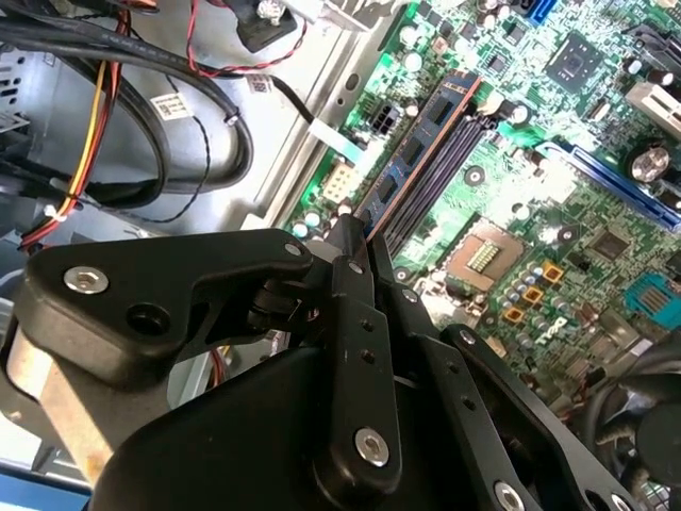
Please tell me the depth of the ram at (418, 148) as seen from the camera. About 7 inches.
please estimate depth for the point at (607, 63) About 8 inches.
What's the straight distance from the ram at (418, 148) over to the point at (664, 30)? About 6 inches.
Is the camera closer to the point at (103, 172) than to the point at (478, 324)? Yes.
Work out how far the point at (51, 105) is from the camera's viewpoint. About 9 inches.
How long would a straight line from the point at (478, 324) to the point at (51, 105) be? About 11 inches.
